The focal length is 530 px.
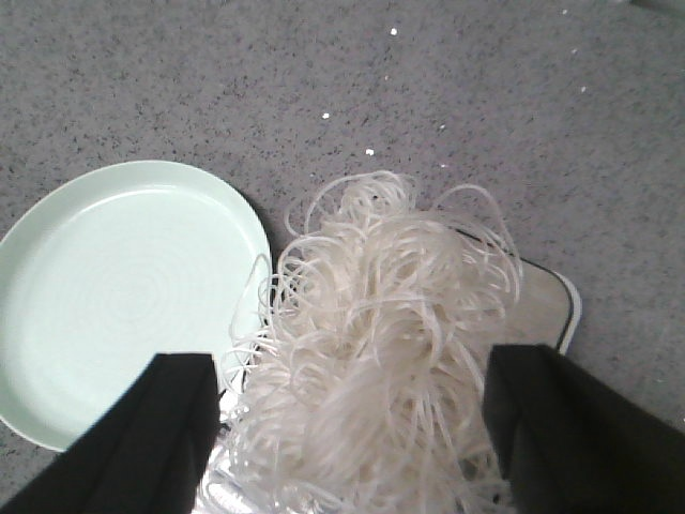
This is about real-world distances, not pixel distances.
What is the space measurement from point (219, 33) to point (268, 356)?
285 millimetres

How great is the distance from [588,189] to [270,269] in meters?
0.21

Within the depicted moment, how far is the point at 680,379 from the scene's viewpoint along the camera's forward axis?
291mm

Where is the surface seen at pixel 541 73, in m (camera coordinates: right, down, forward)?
(0.145, -0.123, 0.381)

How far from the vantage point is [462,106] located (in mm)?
374

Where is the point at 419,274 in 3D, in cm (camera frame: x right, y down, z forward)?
(3.4, 1.3, 22.7)

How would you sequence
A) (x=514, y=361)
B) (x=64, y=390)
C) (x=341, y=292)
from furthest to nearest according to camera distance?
(x=64, y=390)
(x=341, y=292)
(x=514, y=361)

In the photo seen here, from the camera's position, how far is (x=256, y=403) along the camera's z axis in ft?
0.75

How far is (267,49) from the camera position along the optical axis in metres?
0.41

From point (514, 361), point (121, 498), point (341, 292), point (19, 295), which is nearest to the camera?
point (121, 498)

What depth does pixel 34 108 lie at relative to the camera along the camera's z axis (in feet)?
1.31

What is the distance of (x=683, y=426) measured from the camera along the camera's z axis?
0.925 feet

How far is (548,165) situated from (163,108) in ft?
0.90

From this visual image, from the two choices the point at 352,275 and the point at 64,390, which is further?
the point at 64,390

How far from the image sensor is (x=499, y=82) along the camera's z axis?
381 millimetres

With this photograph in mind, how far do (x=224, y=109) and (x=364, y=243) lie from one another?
0.655 feet

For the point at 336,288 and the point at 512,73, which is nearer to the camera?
the point at 336,288

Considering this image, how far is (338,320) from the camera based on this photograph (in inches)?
8.90

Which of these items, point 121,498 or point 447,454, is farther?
point 447,454

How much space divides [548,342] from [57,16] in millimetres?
446

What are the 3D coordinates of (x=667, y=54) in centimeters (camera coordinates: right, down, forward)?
(23.6, -13.7, 38.2)

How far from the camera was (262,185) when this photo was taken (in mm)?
357

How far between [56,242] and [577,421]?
0.34m
